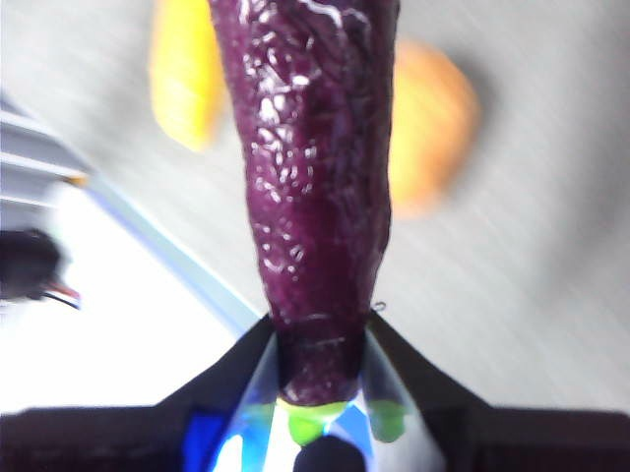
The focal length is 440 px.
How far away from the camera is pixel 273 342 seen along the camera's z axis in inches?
4.19

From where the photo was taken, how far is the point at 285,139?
8.5cm

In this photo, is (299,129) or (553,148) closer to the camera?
(299,129)

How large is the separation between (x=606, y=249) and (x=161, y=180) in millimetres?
338

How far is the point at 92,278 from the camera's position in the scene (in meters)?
0.431

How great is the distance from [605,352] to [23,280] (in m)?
0.456

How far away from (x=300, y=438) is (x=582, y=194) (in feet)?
0.681

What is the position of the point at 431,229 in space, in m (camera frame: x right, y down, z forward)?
(0.069, -0.003, 0.283)

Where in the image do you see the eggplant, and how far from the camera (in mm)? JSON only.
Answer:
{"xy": [315, 177], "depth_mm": 88}

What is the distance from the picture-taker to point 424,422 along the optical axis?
74mm

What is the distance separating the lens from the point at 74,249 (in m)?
0.445

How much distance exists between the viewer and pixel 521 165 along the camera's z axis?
260mm

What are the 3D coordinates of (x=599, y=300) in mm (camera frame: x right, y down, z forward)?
(148, 35, 239)

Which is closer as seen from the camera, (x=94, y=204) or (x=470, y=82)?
(x=470, y=82)

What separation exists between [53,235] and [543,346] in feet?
1.492

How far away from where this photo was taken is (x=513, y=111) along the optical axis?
0.865 ft

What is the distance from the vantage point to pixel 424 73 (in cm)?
23.9

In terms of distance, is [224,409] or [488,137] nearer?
[224,409]
